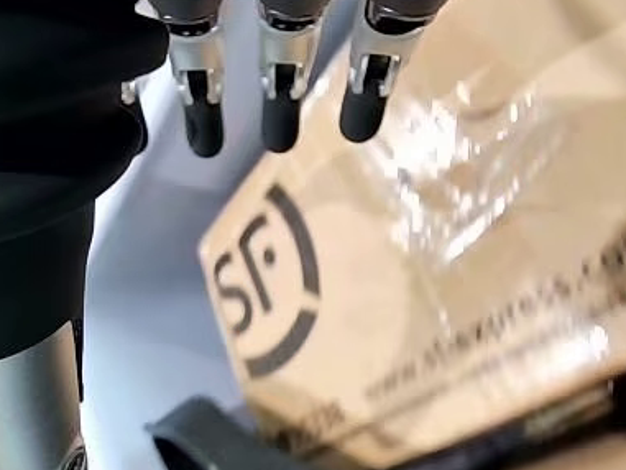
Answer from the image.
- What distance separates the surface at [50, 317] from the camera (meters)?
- About 0.068 m
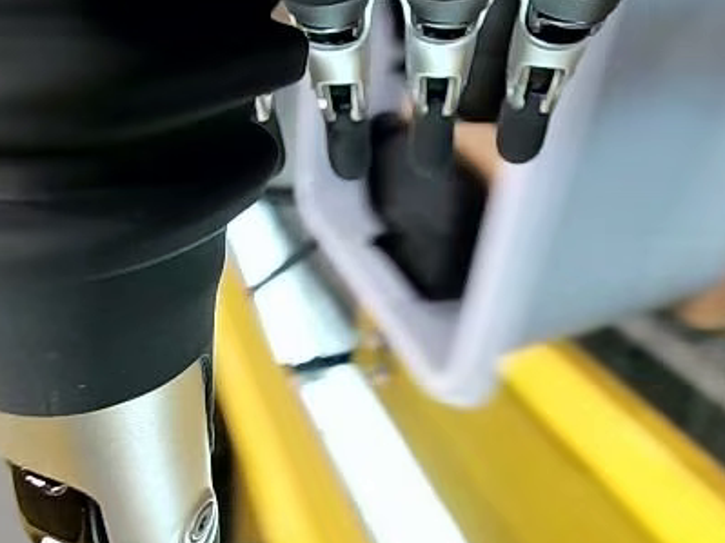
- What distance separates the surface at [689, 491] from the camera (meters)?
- About 0.505 m
